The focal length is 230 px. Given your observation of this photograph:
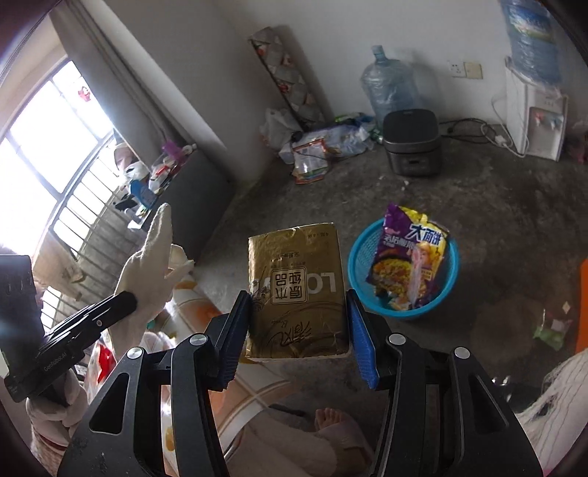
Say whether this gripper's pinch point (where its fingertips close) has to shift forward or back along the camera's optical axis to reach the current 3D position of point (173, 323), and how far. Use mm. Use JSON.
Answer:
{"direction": "forward", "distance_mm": 158}

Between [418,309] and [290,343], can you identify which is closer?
[290,343]

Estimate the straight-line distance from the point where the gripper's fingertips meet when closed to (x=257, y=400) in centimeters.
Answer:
14.6

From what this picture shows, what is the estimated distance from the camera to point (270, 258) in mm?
121

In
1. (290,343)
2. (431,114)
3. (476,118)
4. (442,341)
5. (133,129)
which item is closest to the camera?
(290,343)

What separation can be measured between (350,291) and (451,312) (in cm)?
58.6

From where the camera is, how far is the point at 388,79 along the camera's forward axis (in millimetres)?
745

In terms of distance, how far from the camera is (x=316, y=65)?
1.033 metres

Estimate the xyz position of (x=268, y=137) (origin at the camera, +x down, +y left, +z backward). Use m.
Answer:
(-0.632, 0.200, -1.265)

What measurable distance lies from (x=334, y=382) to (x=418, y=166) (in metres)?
0.797

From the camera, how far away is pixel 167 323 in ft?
0.968

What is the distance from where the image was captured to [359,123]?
3.681 feet

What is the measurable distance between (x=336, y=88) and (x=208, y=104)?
757 millimetres

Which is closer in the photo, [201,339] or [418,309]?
[201,339]

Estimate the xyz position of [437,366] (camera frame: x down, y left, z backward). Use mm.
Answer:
(45, -49, -61)

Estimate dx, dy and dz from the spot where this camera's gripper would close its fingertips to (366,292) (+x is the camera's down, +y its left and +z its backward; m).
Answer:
(0.082, -0.151, -0.368)

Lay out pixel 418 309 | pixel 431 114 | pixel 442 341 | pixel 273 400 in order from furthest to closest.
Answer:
pixel 431 114
pixel 442 341
pixel 418 309
pixel 273 400

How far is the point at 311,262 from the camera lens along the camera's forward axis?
0.379ft

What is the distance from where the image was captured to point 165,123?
1122 mm

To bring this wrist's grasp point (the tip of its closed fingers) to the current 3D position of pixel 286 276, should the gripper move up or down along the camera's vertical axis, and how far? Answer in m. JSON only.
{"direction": "up", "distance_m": 0.019}

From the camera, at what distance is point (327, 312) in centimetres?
10.4

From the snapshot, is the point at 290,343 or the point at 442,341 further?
the point at 442,341

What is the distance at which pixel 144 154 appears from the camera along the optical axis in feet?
3.654

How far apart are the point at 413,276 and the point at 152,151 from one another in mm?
1561

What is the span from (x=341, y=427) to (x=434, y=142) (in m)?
0.923

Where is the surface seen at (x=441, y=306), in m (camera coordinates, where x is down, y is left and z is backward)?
(0.184, -0.399, -0.532)

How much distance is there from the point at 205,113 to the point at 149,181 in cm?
48.8
